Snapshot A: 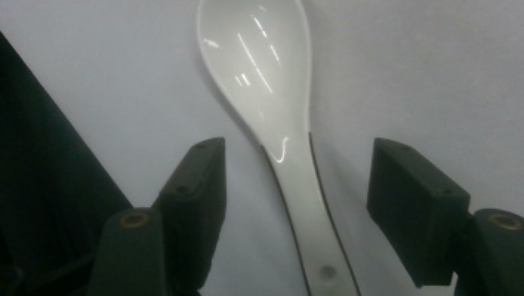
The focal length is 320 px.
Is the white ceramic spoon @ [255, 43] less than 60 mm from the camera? No.
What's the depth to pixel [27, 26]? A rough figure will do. It's roughly 156 mm from the lens.
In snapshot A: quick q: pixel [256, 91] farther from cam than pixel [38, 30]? No.
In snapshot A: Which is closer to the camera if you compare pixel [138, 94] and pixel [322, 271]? Closer: pixel [322, 271]
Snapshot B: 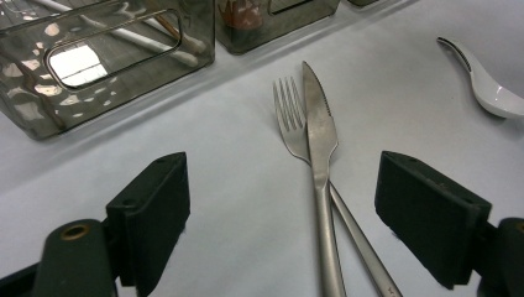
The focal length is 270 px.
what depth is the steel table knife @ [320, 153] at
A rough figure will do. It's about 198 mm away.
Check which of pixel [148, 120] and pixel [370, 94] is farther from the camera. Pixel [370, 94].
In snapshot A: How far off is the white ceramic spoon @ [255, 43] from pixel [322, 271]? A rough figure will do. approx 87 mm
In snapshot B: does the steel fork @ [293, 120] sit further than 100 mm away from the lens Yes.
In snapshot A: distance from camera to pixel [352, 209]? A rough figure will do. 123 mm, roughly.
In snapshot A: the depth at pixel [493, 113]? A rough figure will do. The depth is 121 mm.
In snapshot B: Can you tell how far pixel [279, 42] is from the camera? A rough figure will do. 269 mm or so.
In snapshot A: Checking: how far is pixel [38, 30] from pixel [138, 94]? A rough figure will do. Around 63 mm, point to point.
